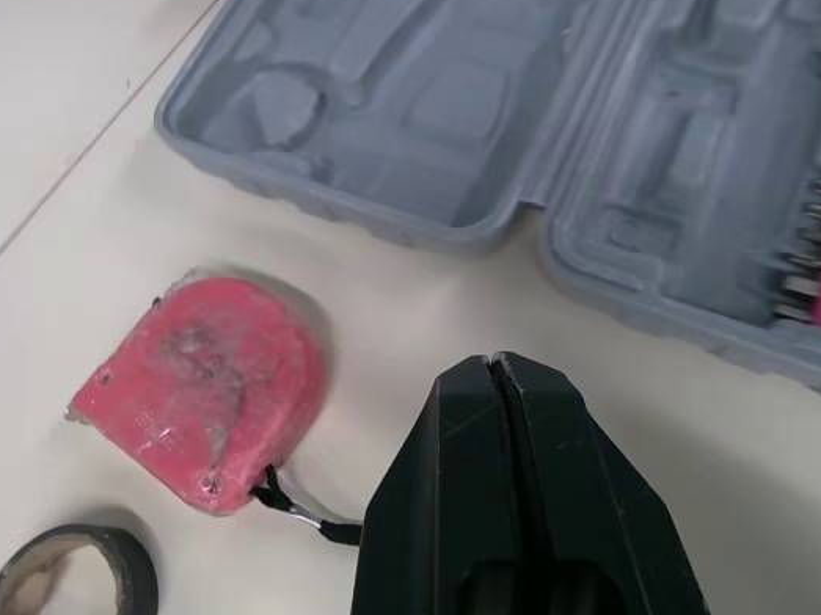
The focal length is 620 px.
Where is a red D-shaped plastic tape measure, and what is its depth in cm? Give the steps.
Pixel: (212, 389)
Opposite edges: (150, 469), (276, 297)
Apparent size = √((276 − 150)² + (469 − 297)²) = 213 px
Physical size ≈ 5.7 cm
Distance = focal length × physical size ÷ apparent size = 620 × 5.7 ÷ 213 = 16.6 cm
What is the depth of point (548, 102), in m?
0.193
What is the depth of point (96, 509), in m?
0.175
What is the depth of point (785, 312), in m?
0.152
